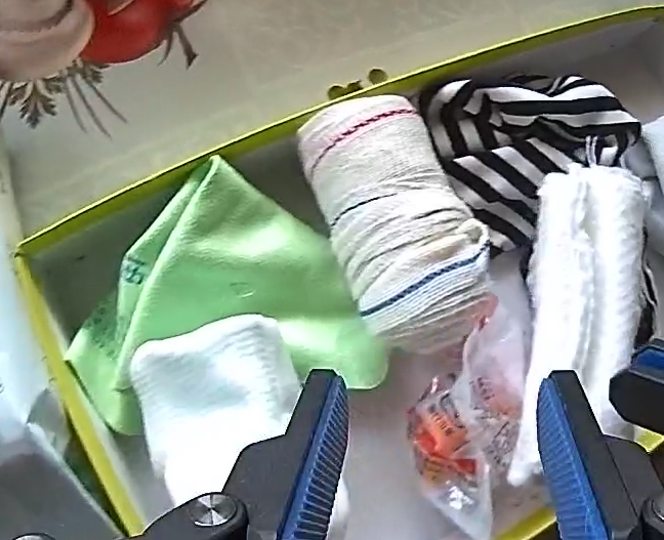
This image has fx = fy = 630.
Say whether the green cloth near x=226, y=247 is located less than 10 cm from the camera that shot this.
no

Tell me how far into the scene the small white sock near x=215, y=391 sits, measured from the camera.
16.7 cm

For the plastic packet near x=462, y=444 and the striped cloth near x=524, y=135, which is farther from the camera?
the striped cloth

So which is further, the shallow yellow-green box near x=399, y=466 or the rolled beige sock near x=390, y=216?
the shallow yellow-green box

What's the depth to the surface at x=488, y=35?
25.4 cm

Measure the straight-line distance from the plastic packet near x=462, y=444 to the surface at x=134, y=399.
10.3 cm

How far away does the folded white cloth near x=584, y=280 sit from the point where this was shot?
18.1 cm

